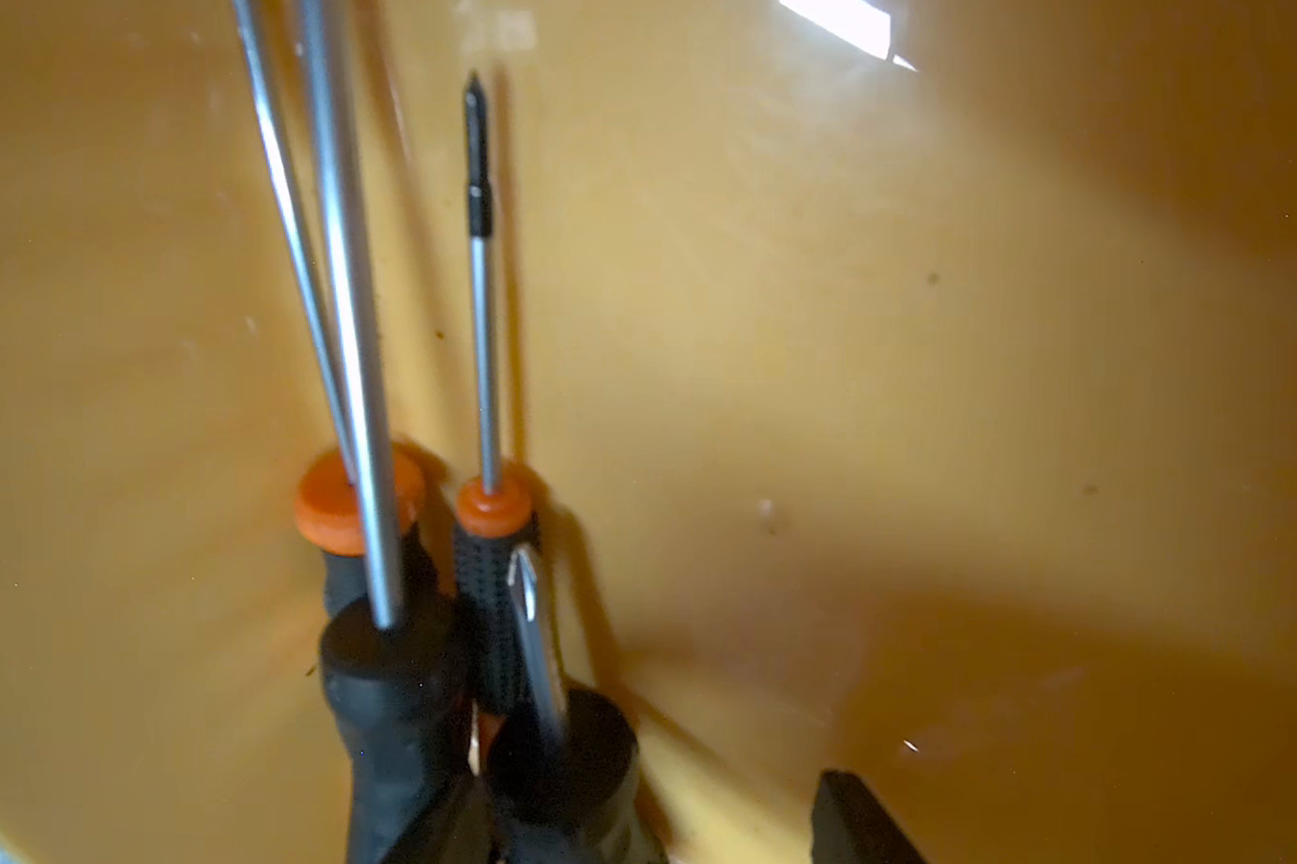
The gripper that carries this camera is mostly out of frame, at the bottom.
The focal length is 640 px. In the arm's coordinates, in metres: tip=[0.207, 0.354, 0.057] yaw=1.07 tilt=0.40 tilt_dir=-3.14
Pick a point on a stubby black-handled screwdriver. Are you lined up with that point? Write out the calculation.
Stubby black-handled screwdriver: at (582, 837)
Spot straight below the gripper: (671, 751)
Offset right in the picture ~ -0.011 m
Offset up in the picture ~ -0.005 m
Picture right, in the arm's axes = (cos(yaw), sin(yaw)) = (cos(1.07), sin(1.07)) = (0.480, 0.877)
Picture up, in the arm's axes = (-sin(yaw), cos(yaw)) = (-0.877, 0.480)
Move = offset right * picture right + offset up * picture up = -0.011 * (0.480, 0.877) + (-0.005) * (-0.877, 0.480) = (-0.001, -0.012) m
Target = tip + move = (0.207, 0.354) + (-0.001, -0.012) = (0.206, 0.342) m
Length of the move = sqrt((-0.001)**2 + (-0.012)**2) = 0.012 m
Lined up (within 0.02 m)? 0.012 < 0.02, so yes
